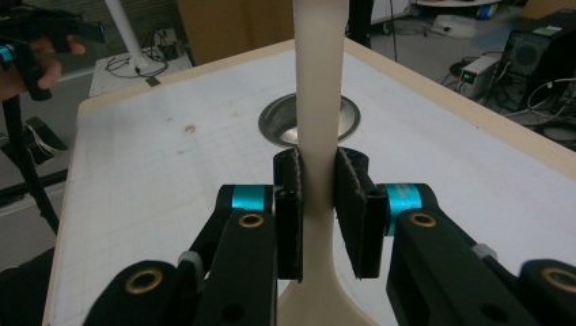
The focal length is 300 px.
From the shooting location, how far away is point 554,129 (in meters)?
1.310

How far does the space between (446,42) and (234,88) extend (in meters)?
2.175

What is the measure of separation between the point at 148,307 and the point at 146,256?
0.273m

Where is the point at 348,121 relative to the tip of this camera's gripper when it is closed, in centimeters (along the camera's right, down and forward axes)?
(7.5, -6.6, 29.5)

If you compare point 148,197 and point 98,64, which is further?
point 98,64

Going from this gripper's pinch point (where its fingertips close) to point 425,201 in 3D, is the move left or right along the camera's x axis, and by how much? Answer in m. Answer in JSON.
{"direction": "right", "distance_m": 0.028}

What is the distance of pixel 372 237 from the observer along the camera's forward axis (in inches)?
3.07

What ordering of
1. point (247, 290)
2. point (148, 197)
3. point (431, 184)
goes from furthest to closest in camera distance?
point (148, 197)
point (431, 184)
point (247, 290)

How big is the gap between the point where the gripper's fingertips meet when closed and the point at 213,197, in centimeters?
24.4

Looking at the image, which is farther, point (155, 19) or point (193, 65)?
point (155, 19)

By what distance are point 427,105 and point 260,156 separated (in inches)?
10.01

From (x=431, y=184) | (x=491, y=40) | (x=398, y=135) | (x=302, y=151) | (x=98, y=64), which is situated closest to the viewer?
(x=302, y=151)

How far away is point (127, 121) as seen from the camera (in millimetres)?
489

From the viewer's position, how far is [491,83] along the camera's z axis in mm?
1459

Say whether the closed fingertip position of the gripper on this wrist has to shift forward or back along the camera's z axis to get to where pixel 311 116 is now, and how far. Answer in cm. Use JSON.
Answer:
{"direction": "back", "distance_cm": 2.0}

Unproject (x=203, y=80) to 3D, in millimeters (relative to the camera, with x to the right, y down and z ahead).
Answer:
(-164, -160, 571)

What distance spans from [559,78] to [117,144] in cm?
181.7

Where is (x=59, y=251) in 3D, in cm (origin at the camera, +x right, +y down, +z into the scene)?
(-23.7, 9.2, 30.4)

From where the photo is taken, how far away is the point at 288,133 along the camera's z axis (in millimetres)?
404

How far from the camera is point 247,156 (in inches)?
15.14

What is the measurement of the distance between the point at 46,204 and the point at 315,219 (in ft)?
1.813

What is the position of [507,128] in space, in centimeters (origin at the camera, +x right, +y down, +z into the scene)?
(27.6, -4.4, 36.7)

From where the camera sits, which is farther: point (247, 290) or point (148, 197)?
point (148, 197)

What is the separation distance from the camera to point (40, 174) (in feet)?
4.801

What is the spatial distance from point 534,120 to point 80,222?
5.744 ft

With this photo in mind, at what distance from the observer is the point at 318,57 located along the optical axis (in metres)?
0.083

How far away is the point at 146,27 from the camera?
235.5 centimetres
